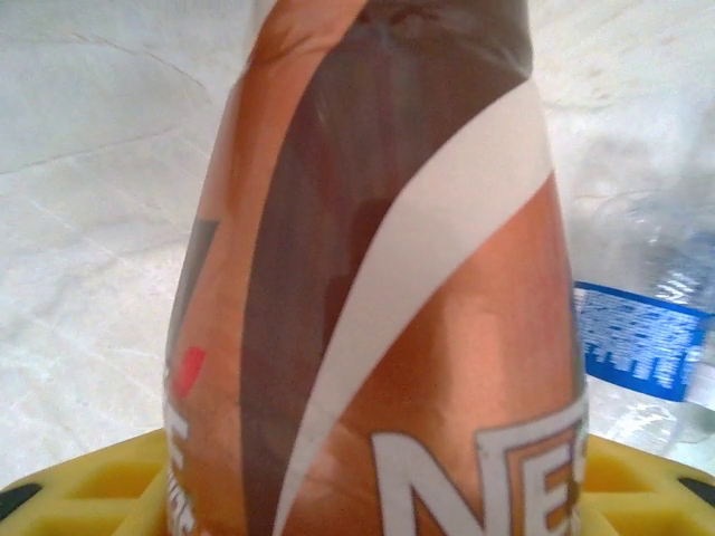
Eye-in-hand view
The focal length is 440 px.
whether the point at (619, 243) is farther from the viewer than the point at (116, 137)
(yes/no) Yes.
